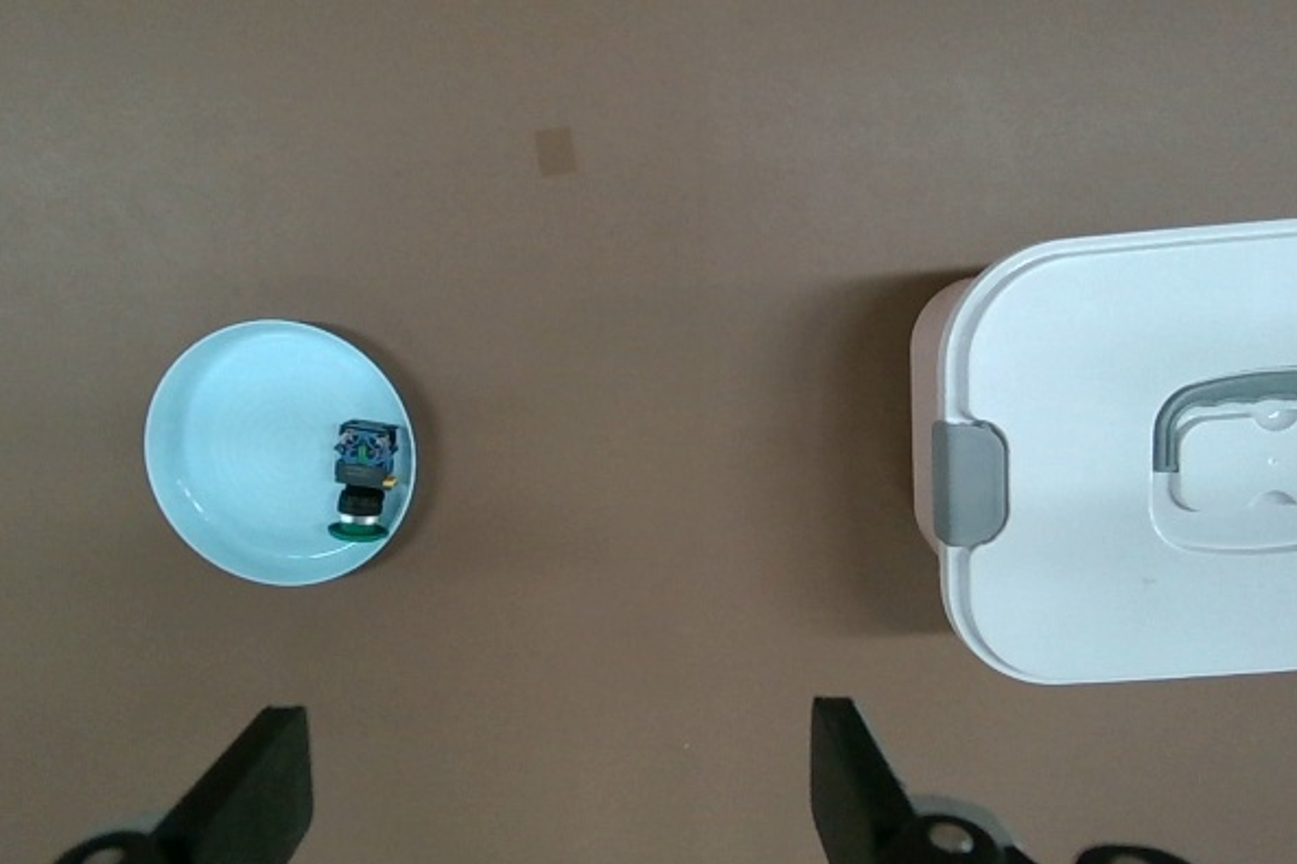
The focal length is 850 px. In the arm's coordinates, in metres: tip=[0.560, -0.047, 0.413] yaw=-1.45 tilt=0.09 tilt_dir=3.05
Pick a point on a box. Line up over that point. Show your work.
Box: at (1072, 429)
Where the gripper would land: (616, 376)
Error right in the image ≈ 0.234 m
Error up in the image ≈ -0.007 m
Image right, in the arm's axes = (cos(yaw), sin(yaw)) = (cos(-1.45), sin(-1.45)) = (0.121, -0.993)
Image up, in the arm's axes = (-sin(yaw), cos(yaw)) = (0.993, 0.121)
Move = error right × image right + error up × image up = 0.234 × (0.121, -0.993) + (-0.007) × (0.993, 0.121) = (0.021, -0.233) m
Goal = tip + move = (0.560, -0.047) + (0.021, -0.233) = (0.581, -0.280) m
Distance to move = √(0.021² + (-0.233)²) = 0.234 m
Lined up before moving (within 0.02 m)? 0.234 ≥ 0.02, so no
